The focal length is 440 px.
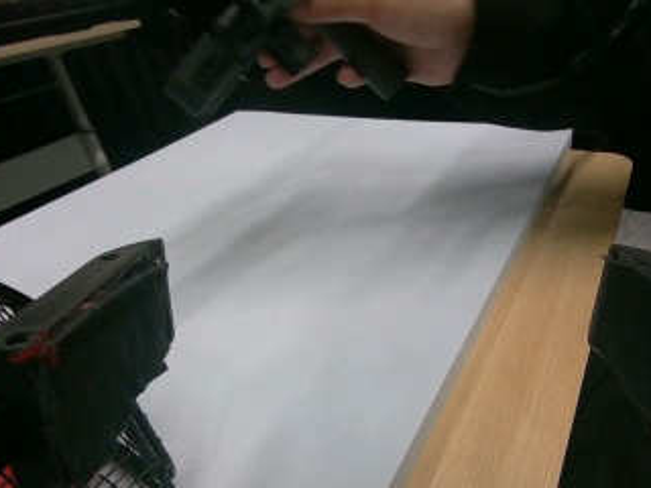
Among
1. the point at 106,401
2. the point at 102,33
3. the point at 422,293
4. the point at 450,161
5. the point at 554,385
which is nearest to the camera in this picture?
the point at 106,401

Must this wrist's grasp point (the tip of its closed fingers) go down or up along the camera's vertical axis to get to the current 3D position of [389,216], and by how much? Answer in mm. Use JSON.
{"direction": "up", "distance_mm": 31}

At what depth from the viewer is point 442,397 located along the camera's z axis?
0.232 metres

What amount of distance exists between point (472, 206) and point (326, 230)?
12.7 centimetres

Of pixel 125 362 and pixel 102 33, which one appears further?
pixel 102 33

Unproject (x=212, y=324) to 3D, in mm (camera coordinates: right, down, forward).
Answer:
(-76, 54, 300)

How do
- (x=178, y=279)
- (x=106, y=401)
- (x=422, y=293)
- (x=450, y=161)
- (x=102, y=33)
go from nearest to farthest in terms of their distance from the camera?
(x=106, y=401) → (x=422, y=293) → (x=178, y=279) → (x=450, y=161) → (x=102, y=33)

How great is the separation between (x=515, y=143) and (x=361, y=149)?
0.172m

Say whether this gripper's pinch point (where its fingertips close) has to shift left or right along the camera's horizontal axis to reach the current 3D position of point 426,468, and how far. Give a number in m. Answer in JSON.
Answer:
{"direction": "right", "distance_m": 0.035}

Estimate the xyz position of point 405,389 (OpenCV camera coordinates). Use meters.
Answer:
(0.042, 0.077, 0.231)

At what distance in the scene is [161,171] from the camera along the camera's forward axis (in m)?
0.566

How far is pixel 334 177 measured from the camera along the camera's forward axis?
465 mm

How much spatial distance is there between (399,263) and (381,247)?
2.7 cm

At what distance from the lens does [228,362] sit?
0.877 ft

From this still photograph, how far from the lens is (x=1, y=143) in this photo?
1.627 metres

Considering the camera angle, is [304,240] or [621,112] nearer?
[621,112]

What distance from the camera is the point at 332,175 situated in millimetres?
472

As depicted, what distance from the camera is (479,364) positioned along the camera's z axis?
25.7cm

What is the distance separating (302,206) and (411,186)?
0.107 meters

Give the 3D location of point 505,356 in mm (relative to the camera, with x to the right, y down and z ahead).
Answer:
(108, 67, 260)

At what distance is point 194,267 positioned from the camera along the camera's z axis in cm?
36.4

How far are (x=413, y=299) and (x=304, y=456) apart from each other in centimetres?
12.3

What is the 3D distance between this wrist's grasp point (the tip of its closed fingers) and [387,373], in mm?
144

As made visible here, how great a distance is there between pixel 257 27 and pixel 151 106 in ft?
5.729

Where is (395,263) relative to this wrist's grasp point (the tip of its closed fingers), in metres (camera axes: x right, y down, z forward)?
(0.038, 0.007, 0.211)

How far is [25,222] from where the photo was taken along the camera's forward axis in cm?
49.8
